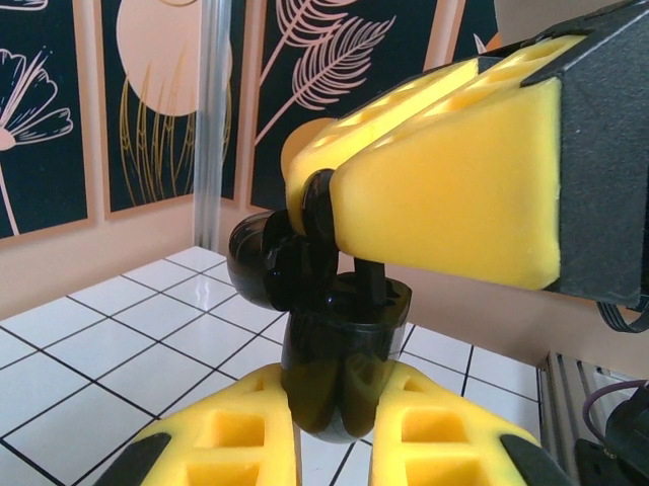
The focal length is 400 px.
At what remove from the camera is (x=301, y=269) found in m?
0.078

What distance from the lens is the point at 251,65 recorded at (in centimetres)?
77.3

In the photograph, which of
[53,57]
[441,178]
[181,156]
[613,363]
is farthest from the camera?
[181,156]

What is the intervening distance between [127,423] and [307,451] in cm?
19.5

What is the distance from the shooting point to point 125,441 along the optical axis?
1.325ft

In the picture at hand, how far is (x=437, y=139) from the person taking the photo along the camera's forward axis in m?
0.063

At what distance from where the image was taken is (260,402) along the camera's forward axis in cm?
7.2

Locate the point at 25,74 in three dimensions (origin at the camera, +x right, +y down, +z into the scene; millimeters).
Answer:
(-383, -221, 512)

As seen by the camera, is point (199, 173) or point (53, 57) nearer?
point (53, 57)

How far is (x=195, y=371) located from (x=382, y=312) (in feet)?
1.629

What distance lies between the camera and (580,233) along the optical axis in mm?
66

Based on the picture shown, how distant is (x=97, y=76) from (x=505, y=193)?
2.286ft

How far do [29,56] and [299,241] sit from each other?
62.0 centimetres

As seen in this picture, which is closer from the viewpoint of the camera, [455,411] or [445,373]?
[455,411]

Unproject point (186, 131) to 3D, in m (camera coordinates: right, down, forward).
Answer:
(-0.272, -0.228, 0.798)

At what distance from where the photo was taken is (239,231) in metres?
0.083

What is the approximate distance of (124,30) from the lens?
618 mm

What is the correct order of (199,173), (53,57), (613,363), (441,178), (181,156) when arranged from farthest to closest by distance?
1. (199,173)
2. (181,156)
3. (613,363)
4. (53,57)
5. (441,178)

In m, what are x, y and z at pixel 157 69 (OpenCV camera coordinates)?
(-0.288, -0.308, 0.695)

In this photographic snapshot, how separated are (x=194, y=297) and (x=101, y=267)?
0.575ft

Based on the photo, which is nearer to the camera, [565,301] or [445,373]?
[445,373]

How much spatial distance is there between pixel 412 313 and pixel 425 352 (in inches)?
5.82

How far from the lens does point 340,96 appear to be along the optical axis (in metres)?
0.722
